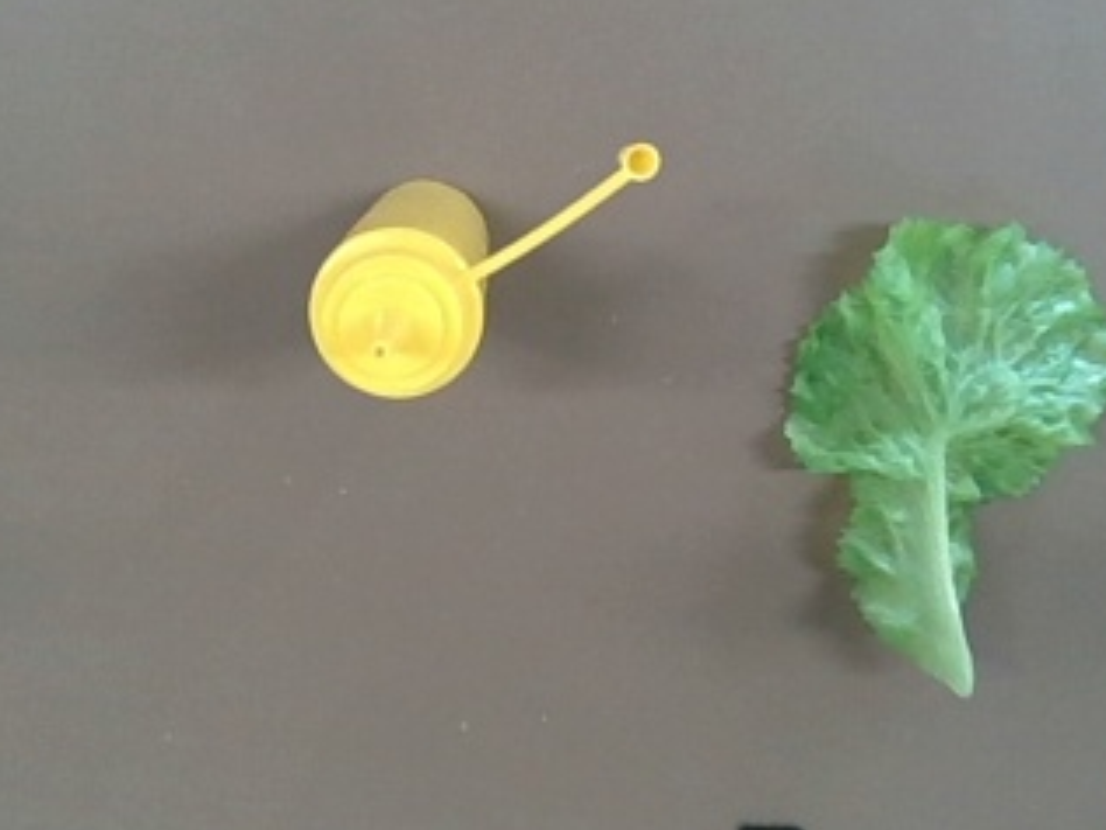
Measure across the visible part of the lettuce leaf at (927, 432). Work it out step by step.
True span ≈ 14.1 cm
Opposite edges: (853, 582), (1027, 234)
Span in pixels = sqrt((1027 - 853)^2 + (582 - 234)^2) = 389 px
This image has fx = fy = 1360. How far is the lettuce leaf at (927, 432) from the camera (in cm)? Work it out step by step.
Depth = focal length * true span / span in pixels = 1360 * 14.1 / 389 = 49.3 cm
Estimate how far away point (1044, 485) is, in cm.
51.6
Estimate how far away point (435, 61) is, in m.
0.488
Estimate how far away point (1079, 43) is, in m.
0.478
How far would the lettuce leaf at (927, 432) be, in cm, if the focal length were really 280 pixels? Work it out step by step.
Depth = focal length * true span / span in pixels = 280 * 14.1 / 389 = 10.1 cm
